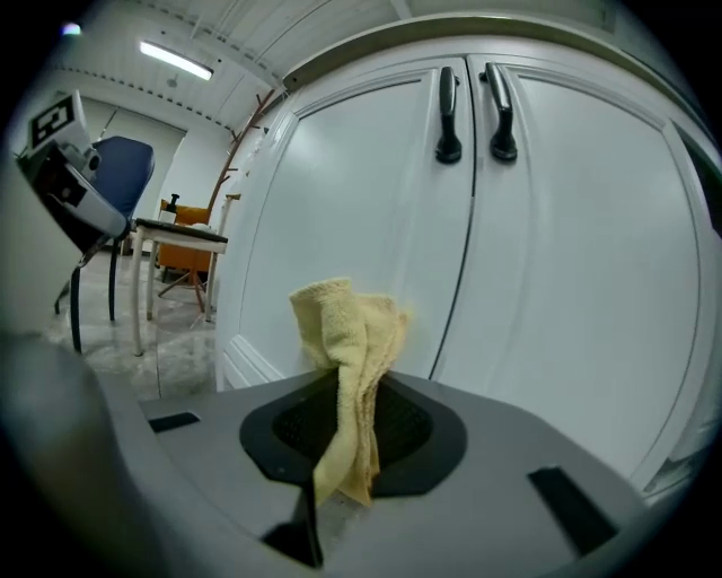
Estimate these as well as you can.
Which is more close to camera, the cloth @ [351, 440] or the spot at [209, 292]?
cloth @ [351, 440]
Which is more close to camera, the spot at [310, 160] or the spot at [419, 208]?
spot at [419, 208]
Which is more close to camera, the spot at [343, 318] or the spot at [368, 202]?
spot at [343, 318]
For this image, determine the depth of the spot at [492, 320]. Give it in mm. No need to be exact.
78
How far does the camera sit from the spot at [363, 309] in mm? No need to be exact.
99
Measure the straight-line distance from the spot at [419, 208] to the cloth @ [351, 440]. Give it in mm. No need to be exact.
156
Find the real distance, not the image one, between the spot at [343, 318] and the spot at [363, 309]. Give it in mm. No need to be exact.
13
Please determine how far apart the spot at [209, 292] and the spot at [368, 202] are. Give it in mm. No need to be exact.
990
